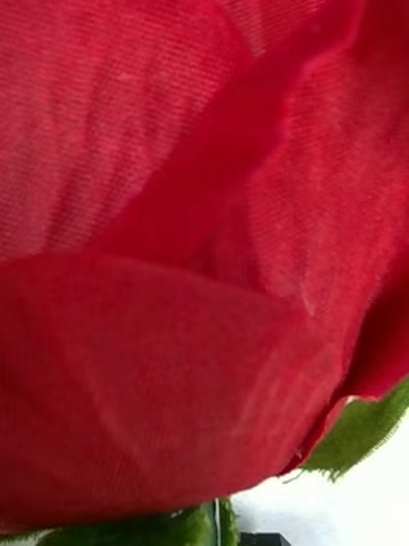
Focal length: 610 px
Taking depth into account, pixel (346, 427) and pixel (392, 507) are two centimetres apart.
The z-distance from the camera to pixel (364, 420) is eleven centimetres.
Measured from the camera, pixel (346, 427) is eleven centimetres away.
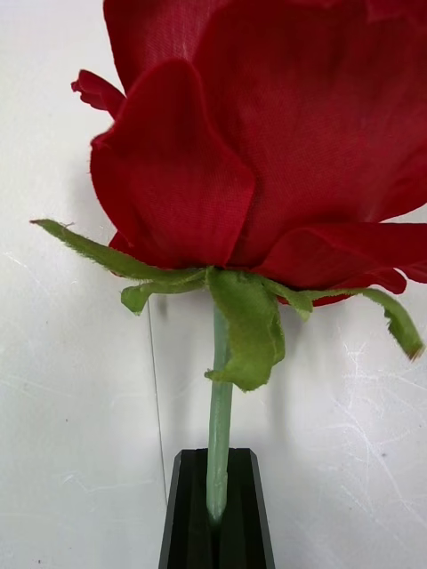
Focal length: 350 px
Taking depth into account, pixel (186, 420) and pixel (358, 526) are six centimetres apart.
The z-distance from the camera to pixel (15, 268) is twelve centimetres.
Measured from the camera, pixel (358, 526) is eleven centimetres away.
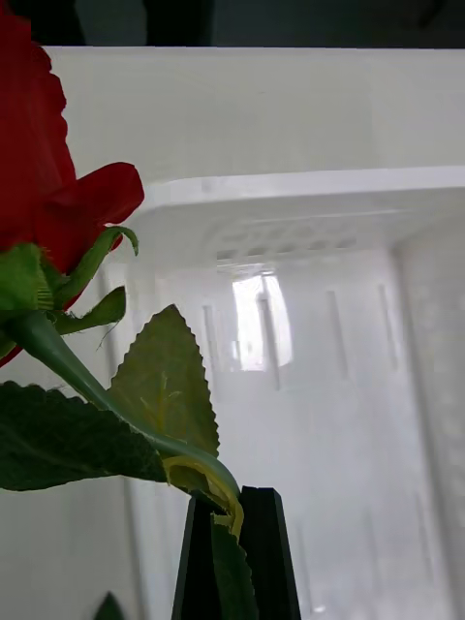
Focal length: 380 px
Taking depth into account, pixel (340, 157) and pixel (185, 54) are seventeen centimetres apart.
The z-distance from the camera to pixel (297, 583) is twenty-nine centimetres.
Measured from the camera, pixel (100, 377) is thirty centimetres away.
